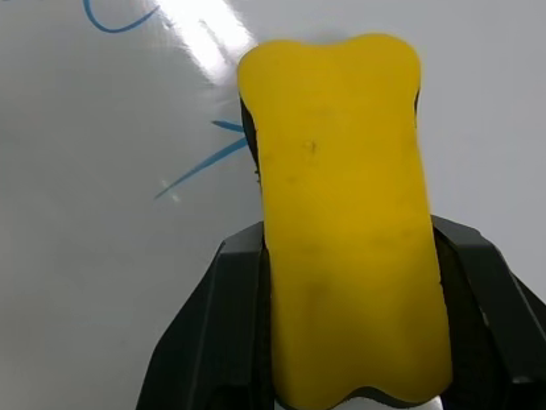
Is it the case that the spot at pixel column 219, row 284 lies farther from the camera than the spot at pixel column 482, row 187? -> No
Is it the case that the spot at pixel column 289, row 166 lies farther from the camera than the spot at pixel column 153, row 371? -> Yes
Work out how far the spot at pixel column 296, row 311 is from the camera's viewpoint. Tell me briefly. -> 77 mm or so.
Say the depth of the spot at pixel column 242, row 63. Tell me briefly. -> Close to 94 mm.
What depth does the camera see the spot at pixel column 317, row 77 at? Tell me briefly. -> 92 mm from the camera.
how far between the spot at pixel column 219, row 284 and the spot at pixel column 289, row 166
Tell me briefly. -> Looks like 23 mm.
